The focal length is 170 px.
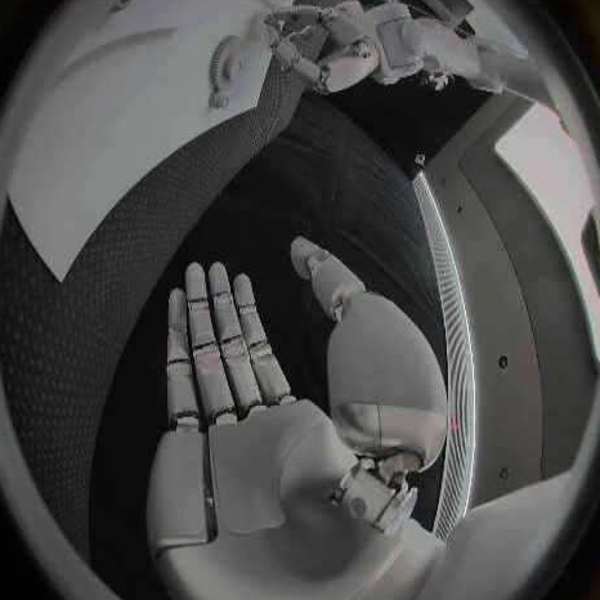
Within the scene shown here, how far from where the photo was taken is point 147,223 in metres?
0.159

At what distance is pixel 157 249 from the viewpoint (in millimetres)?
207

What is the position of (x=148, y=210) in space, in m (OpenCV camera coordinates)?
(-0.184, -0.088, 0.152)

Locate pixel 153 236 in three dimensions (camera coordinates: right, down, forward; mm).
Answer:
(-204, -72, 184)

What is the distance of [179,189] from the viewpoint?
0.197 meters

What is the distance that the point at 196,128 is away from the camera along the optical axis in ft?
0.517

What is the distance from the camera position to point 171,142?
0.431ft

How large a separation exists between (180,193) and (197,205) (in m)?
0.076

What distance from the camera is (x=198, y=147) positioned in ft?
0.615

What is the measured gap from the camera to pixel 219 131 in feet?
0.701

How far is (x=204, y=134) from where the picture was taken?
18.2cm

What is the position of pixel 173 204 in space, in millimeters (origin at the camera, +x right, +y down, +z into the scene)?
(-185, -113, 198)

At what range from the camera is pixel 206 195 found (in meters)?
0.294
